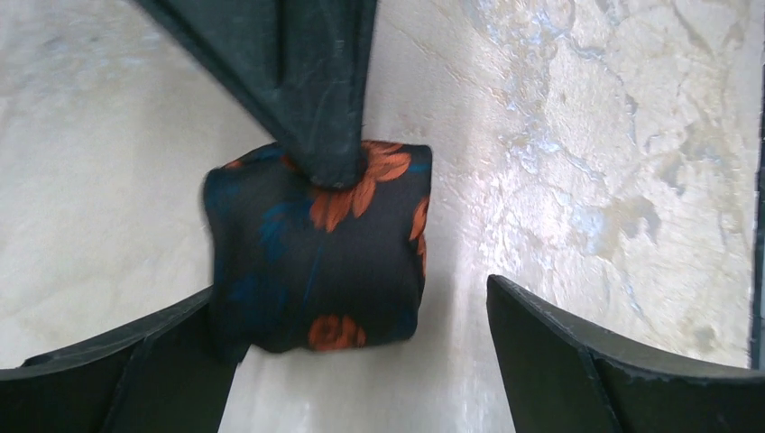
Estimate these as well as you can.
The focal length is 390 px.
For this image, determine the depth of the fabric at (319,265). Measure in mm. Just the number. 110
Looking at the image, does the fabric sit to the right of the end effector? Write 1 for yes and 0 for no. 0
